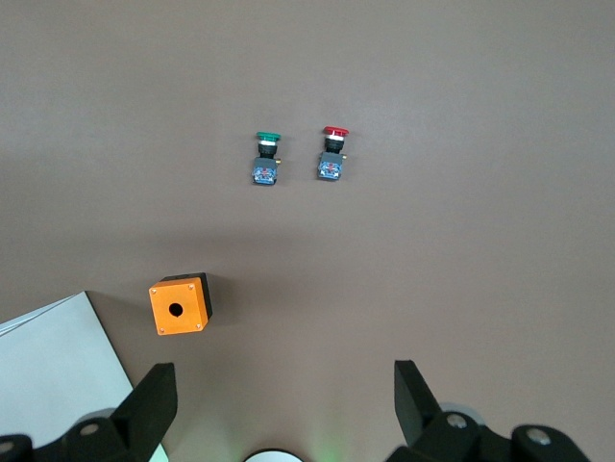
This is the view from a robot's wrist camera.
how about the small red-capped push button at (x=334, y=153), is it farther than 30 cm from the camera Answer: Yes.
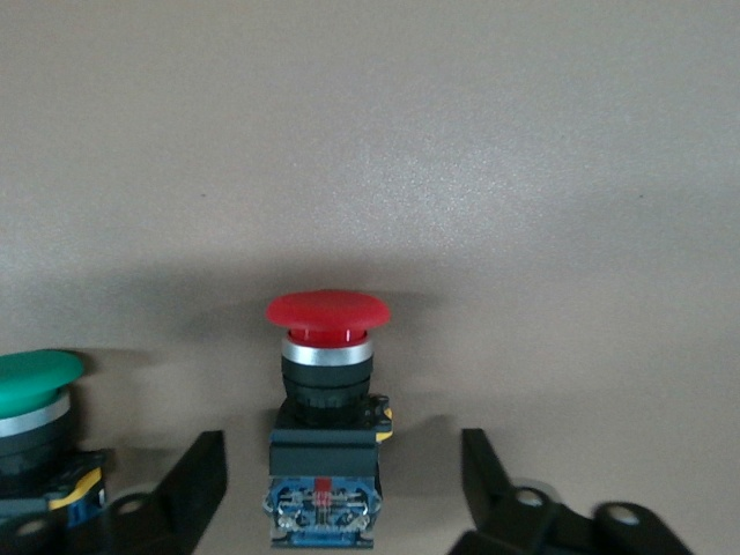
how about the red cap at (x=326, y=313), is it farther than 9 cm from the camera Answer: Yes.
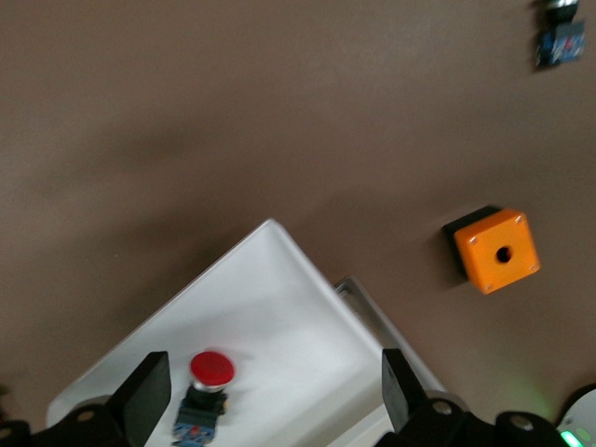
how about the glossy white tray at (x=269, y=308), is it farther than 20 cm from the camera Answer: Yes.
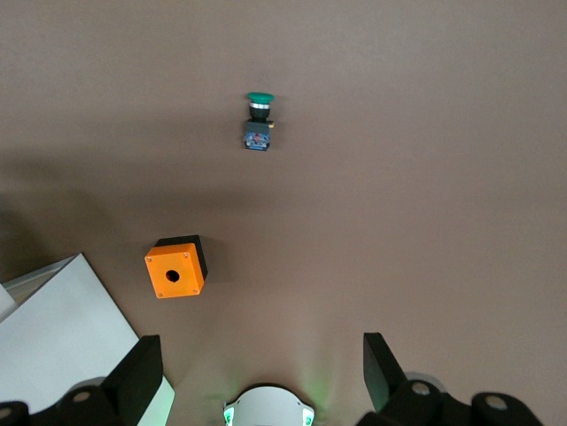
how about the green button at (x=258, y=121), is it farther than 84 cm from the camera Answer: No.
